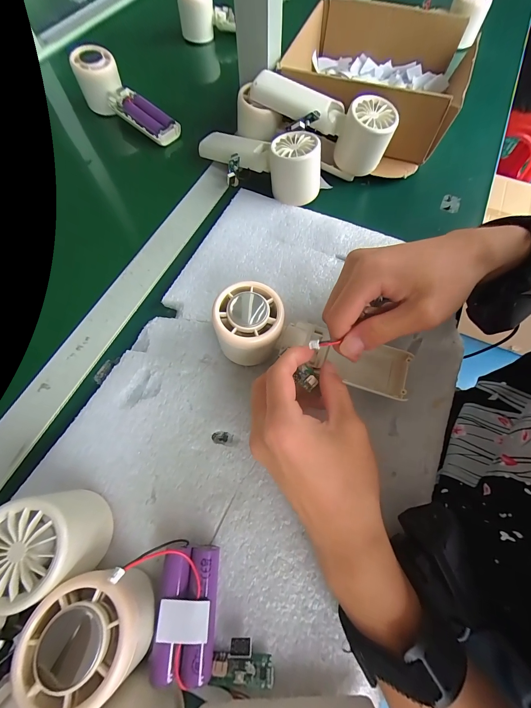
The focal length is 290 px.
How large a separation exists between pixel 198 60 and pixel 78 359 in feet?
2.036

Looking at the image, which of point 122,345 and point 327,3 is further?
point 327,3

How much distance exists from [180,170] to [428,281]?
16.28 inches

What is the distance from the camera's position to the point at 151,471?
22.4 cm

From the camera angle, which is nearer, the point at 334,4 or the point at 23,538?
the point at 23,538

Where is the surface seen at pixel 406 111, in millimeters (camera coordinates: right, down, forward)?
(154, -265, 314)

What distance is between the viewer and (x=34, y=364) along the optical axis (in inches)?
34.33

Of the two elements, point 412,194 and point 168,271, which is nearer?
point 168,271

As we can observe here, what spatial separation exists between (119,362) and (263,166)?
27.1 centimetres

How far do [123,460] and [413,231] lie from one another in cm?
39.0

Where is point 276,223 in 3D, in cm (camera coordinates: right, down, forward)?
(1.2, -14.8, 32.5)

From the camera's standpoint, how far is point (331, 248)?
0.309m

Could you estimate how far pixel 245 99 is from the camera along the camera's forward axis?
0.335 metres

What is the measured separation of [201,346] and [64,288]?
80.2 centimetres

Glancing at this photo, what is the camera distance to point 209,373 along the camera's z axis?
0.258 meters

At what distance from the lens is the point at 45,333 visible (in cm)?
86.0

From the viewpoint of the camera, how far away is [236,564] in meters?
0.201

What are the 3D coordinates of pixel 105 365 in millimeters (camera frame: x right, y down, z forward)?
(-150, 11, 269)

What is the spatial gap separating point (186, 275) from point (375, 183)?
0.856 feet

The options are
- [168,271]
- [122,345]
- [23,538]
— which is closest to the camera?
[23,538]

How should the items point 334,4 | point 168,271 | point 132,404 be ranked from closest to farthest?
point 132,404 < point 168,271 < point 334,4

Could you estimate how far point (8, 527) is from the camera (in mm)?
160

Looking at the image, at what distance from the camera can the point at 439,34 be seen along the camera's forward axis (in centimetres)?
41.4
